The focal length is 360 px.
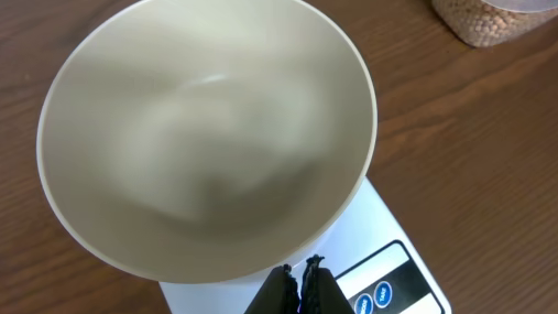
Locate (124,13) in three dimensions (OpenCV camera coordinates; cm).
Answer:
(-8.6, -8.1, 20.8)

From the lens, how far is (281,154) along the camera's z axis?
0.781 ft

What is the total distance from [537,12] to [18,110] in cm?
41.3

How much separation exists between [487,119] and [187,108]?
0.234 m

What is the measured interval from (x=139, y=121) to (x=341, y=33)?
0.136 m

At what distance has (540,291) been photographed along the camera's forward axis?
0.227 meters

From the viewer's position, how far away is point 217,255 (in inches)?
7.26

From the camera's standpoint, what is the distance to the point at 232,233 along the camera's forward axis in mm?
214

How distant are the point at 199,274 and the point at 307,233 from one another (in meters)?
0.050

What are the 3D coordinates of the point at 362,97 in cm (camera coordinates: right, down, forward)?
(4.4, -3.1, 18.5)

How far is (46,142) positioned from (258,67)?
0.432 ft

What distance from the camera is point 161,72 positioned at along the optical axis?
22.7 cm

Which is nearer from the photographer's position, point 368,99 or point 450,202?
point 368,99

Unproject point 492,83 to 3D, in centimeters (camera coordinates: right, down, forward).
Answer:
(18.3, -6.3, 29.4)

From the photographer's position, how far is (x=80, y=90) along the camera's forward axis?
19.8 centimetres

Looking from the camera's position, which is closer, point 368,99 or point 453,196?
point 368,99

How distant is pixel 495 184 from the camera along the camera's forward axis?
25.9 centimetres

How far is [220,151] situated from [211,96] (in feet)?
0.128

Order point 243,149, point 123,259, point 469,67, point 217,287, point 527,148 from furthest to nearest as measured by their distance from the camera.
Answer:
point 469,67
point 527,148
point 243,149
point 217,287
point 123,259

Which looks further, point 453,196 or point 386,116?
point 386,116

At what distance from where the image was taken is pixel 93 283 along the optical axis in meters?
0.250

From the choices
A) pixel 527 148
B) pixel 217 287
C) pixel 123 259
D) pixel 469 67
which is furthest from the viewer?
pixel 469 67

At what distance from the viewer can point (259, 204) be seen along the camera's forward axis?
22.8 centimetres
